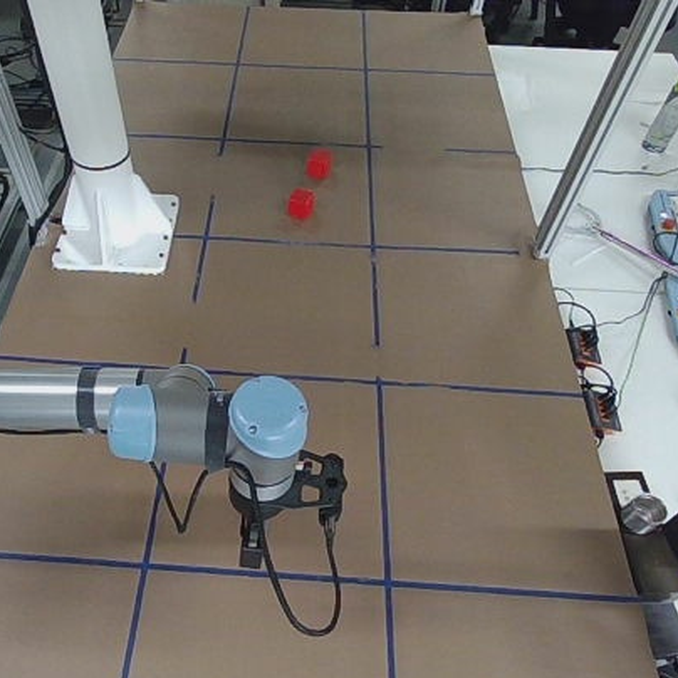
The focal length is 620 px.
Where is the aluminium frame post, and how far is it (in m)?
(648, 27), 1.020 m
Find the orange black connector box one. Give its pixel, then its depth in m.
(583, 339), 1.385 m
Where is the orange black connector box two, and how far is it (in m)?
(599, 398), 1.298 m
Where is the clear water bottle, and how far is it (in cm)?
(672, 114), 178.2 cm
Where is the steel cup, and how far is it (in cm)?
(643, 514), 108.9 cm
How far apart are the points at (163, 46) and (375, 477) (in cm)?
166.1
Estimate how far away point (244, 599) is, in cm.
99.5
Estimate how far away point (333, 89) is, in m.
1.870
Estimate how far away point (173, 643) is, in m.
0.955
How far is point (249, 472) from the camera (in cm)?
63.6
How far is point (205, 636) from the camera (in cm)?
96.2
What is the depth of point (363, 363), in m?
1.271
